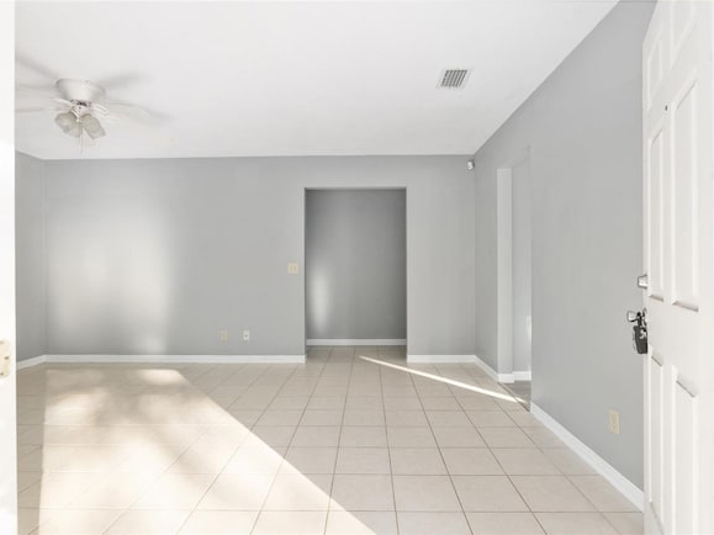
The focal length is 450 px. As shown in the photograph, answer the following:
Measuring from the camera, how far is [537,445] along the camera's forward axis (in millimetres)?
2958

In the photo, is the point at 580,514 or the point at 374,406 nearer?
the point at 580,514

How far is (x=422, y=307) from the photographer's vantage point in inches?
223

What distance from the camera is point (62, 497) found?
2365 mm

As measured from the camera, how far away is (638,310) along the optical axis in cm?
219

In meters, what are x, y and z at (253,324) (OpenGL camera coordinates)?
(-1.33, -0.74, -5.75)

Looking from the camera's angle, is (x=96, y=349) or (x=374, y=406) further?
(x=96, y=349)

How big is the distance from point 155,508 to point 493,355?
3597 mm

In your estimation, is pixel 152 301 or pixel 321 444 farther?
pixel 152 301

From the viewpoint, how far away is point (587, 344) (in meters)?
2.66

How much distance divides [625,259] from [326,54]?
2225 mm

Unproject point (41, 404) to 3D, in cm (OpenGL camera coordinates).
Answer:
(-280, -122, -401)

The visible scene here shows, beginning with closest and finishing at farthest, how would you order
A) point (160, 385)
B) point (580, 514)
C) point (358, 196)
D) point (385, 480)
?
point (580, 514), point (385, 480), point (160, 385), point (358, 196)

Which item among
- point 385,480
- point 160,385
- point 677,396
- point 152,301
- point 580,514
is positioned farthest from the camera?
point 152,301

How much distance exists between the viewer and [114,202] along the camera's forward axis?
19.2 feet

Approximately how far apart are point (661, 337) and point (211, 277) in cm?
520

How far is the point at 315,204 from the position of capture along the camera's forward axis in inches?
276

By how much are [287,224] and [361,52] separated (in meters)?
3.05

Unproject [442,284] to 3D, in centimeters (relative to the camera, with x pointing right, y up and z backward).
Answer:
(108, -21, -564)

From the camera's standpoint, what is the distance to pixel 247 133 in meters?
4.78

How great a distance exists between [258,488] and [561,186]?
2.67 meters

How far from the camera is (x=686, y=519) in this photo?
1.25m

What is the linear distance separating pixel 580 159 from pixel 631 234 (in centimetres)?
73
